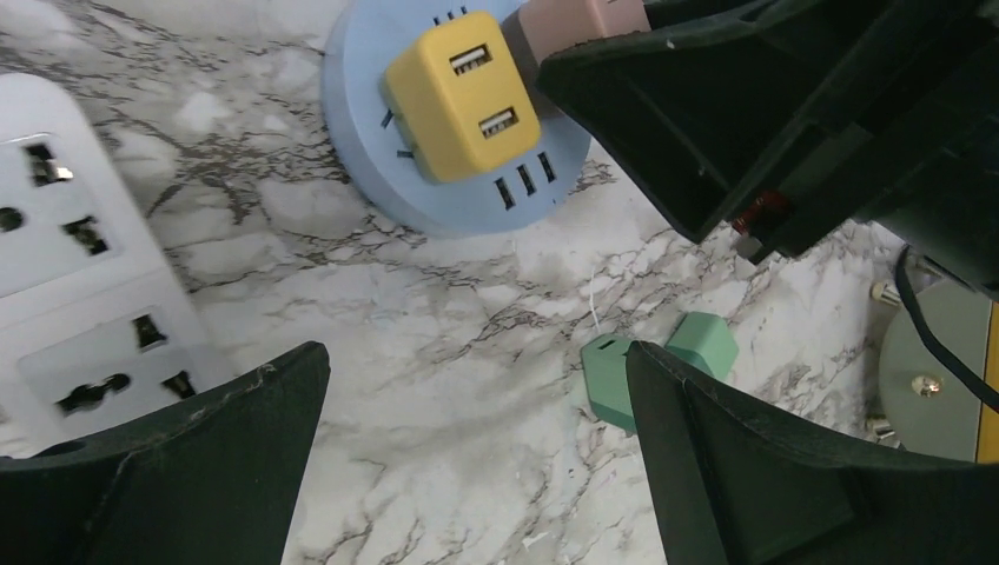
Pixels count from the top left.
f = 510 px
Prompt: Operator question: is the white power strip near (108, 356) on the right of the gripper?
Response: Nope

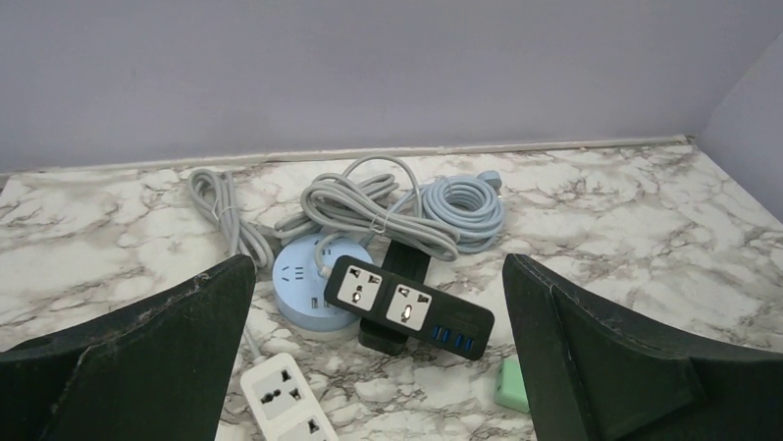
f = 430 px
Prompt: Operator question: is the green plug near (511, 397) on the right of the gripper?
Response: Yep

